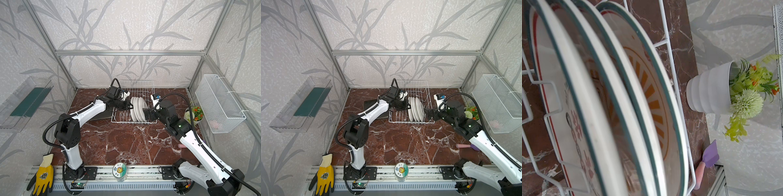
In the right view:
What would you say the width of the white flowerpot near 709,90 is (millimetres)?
I'd put it at 113 mm.
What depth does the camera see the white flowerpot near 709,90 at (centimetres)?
42.5 cm, roughly.
